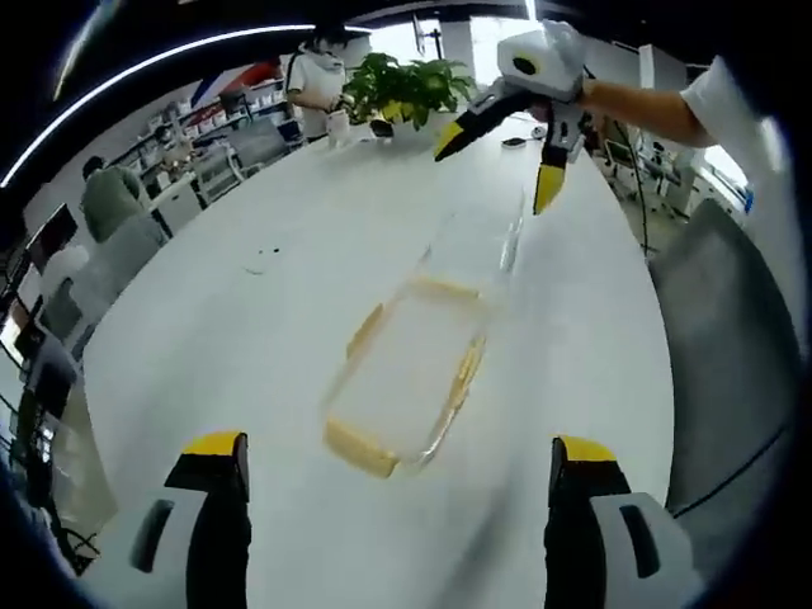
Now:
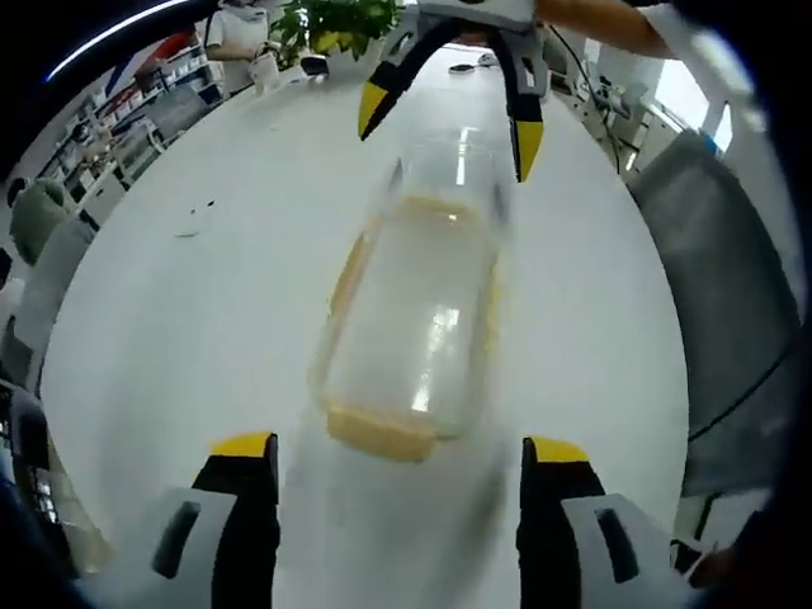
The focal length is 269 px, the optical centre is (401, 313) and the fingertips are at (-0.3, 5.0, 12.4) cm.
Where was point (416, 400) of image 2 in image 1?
[392, 429]
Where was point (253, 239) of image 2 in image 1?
[303, 285]
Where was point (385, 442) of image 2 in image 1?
[361, 454]
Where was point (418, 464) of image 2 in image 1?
[385, 479]
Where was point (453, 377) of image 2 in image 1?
[426, 418]
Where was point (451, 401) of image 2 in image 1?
[418, 434]
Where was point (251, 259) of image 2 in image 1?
[299, 302]
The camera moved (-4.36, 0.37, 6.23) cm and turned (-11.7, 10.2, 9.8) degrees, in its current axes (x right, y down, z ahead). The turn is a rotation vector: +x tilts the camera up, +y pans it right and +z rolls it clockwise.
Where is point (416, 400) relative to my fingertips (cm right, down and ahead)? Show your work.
Same point in image 1: (392, 429)
Lens distortion: small
Without the rotation = (392, 429) rotated by (11.7, -10.2, -9.8) degrees = (360, 374)
Parallax in x = 360 − 416 = -56 px
Pixels from centre = 360 − 401 = -41 px
Depth = (focal length × move right − pixels from centre × move ahead) / parallax = (269 × (-4.36) − (-41) × 6.23) / (-56) = (-1172.84 − (-255.43)) / (-56) = -917.41 / (-56) = 16.4 cm
Right of the camera = (x − centre x) × depth / focal length = (416 − 401) × 16.4 / 269 = 0.9 cm
Down from the camera = (y − centre y) × depth / focal length = (400 − 313) × 16.4 / 269 = 5.3 cm
From the fingertips = (right, down, depth) − fingertips = (0.9, 5.3, 16.4) − (-0.3, 5.0, 12.4) = (1.2, 0.3, 4.0) cm
Between the fingers? no
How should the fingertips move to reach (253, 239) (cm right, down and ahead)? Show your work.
Same point in image 1: (303, 285)
Lens distortion: too large to triangulate
Depth ≈ 23.8 cm
Right of the camera ≈ -15.2 cm
Down from the camera ≈ -7.6 cm
From the fingertips = (right, down, depth) − fingertips = (-15.2, -7.6, 23.8) − (-0.3, 5.0, 12.4) = (-14.9, -12.6, 11.4) cm
Between the fingers? no
